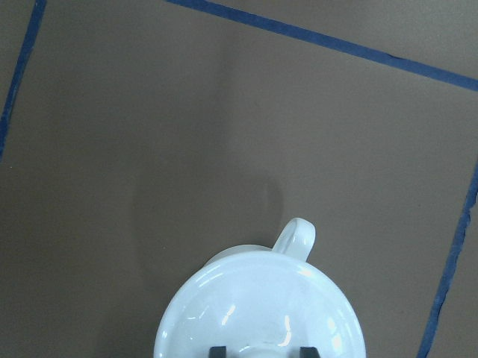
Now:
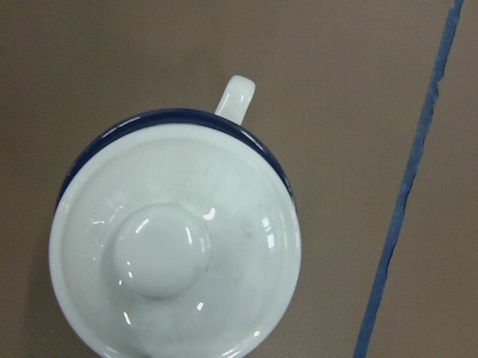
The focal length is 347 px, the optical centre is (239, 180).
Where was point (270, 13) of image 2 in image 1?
[323, 147]
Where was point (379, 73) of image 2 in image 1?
[417, 199]
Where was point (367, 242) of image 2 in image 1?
[403, 347]
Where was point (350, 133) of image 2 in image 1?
[390, 250]
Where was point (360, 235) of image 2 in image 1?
[396, 341]
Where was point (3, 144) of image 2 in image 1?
[95, 245]
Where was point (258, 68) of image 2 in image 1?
[311, 192]
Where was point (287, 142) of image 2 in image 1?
[334, 255]
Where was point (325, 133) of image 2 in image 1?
[367, 249]
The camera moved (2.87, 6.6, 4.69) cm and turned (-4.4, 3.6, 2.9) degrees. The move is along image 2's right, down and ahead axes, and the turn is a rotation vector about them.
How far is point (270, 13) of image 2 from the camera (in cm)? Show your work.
Same point in image 1: (323, 147)
Lens distortion: small
Corrected for the turn = (323, 147) rotated by (4.4, -3.6, -2.9) degrees = (299, 117)
Parallax in y = 117 - 13 = 104 px
Pixels from centre = 117 - 180 = -63 px
Depth = (focal length * move down - pixels from centre * move ahead) / parallax = (347 * 6.6 - (-63) * 4.69) / 104 = (2290.2 - (-295.47)) / 104 = 2585.67 / 104 = 24.9 cm
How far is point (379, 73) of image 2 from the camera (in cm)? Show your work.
Same point in image 1: (417, 199)
Lens distortion: small
Corrected for the turn = (417, 199) rotated by (4.4, -3.6, -2.9) degrees = (390, 164)
Parallax in y = 164 - 73 = 91 px
Pixels from centre = 164 - 180 = -16 px
Depth = (focal length * move down - pixels from centre * move ahead) / parallax = (347 * 6.6 - (-16) * 4.69) / 91 = (2290.2 - (-75.04)) / 91 = 2365.24 / 91 = 26.0 cm
